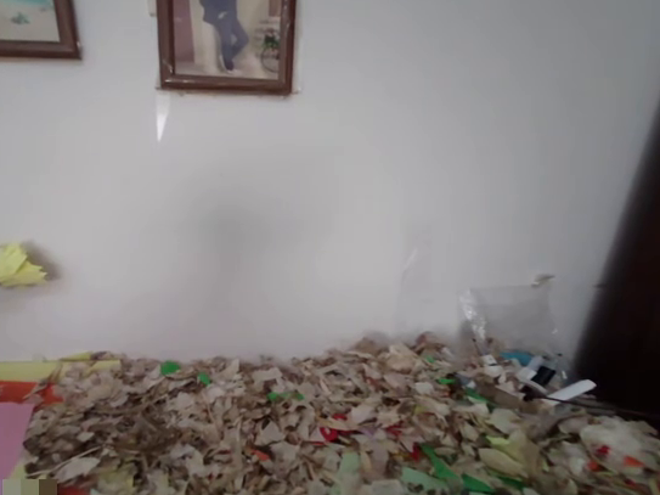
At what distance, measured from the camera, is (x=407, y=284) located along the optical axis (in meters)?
0.642

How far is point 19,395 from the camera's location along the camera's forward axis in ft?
1.341

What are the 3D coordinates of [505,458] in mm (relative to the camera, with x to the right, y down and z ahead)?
(173, 289, 438)

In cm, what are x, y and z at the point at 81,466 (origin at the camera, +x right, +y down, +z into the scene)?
(-23.7, 28.3, 31.6)

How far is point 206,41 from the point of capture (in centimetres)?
41.6

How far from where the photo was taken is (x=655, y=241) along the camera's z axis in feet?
2.287

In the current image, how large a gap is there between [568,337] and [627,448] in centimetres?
28.0

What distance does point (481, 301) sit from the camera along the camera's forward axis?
0.689 m

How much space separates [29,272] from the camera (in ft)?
1.209

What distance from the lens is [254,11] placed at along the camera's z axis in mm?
429

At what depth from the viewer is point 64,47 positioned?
36.1 cm

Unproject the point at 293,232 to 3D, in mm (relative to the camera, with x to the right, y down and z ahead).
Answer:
(-57, -29, 577)

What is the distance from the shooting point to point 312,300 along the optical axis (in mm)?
600
